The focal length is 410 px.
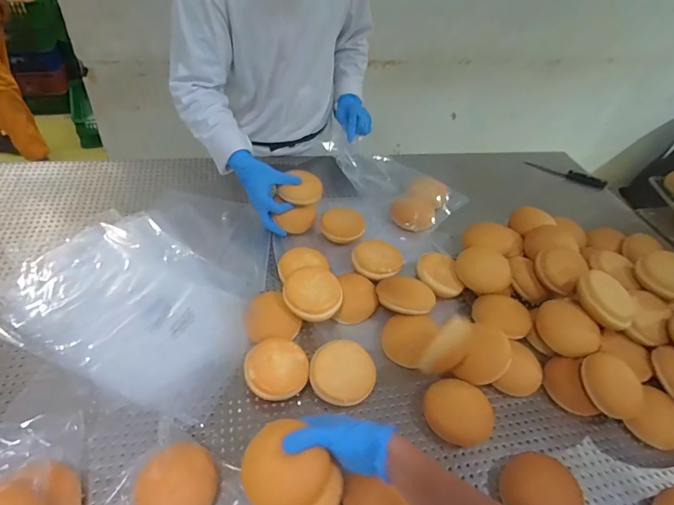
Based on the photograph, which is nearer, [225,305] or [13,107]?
[225,305]

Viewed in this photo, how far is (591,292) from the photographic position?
712 mm

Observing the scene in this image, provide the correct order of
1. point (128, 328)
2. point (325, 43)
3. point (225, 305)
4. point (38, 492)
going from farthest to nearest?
1. point (325, 43)
2. point (225, 305)
3. point (128, 328)
4. point (38, 492)

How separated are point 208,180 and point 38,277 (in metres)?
0.441

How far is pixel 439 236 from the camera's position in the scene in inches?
36.68

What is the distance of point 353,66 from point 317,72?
0.187 meters

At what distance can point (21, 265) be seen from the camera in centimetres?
74.8

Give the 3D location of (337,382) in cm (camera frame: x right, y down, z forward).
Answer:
(0.0, 19.8, 62.4)

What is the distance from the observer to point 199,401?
60.8 cm

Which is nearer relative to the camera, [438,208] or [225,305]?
[225,305]

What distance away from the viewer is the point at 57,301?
2.265ft

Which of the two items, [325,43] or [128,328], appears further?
[325,43]

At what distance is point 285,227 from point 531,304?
520 millimetres

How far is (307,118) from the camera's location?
41.45 inches

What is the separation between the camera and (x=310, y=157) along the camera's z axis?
3.749 feet

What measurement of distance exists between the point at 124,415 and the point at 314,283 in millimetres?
355

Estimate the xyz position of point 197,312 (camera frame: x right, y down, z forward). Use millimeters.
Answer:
(-251, 108, 721)

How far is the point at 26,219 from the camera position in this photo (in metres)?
0.842

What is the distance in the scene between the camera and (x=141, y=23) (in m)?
1.445

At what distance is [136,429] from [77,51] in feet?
4.743

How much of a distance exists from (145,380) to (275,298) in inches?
9.42

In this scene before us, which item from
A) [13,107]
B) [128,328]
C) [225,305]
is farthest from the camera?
[13,107]

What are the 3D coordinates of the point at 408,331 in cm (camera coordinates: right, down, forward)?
(13.9, 15.5, 81.0)
